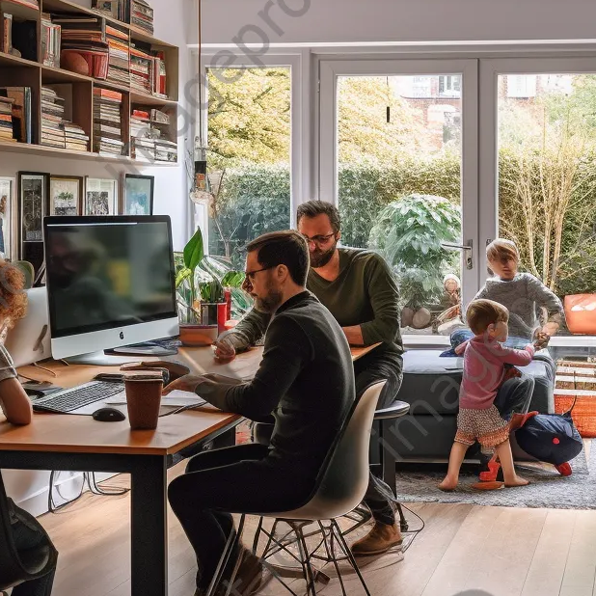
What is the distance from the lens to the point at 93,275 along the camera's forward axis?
12.6ft

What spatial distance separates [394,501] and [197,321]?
2015mm

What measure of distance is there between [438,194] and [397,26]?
1107 millimetres

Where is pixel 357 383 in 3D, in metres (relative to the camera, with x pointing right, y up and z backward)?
(0.23, -0.34, -4.43)

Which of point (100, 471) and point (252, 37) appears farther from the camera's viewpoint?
point (252, 37)

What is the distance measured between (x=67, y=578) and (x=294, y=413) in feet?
4.42

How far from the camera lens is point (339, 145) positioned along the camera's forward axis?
7.43 meters

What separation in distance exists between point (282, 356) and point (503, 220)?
176 inches

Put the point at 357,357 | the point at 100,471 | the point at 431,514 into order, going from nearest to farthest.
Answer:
the point at 100,471 < the point at 357,357 < the point at 431,514

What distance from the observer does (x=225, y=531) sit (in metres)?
3.61

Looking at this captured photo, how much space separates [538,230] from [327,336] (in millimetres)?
4361

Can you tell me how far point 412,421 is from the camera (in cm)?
590

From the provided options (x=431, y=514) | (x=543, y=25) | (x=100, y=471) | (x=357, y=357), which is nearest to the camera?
(x=100, y=471)

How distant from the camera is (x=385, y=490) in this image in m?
4.51

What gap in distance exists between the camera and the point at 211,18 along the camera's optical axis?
7.23m

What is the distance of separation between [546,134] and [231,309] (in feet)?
7.61

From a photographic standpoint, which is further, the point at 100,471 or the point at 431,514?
the point at 431,514

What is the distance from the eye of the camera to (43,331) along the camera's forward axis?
381cm

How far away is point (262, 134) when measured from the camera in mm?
7435

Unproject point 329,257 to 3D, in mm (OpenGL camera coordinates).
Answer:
(129, 169, -4627)

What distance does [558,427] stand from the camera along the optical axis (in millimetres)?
5704

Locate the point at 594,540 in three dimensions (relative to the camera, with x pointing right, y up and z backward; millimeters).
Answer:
(1220, -998, -4633)

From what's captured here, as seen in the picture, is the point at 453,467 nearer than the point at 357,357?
No
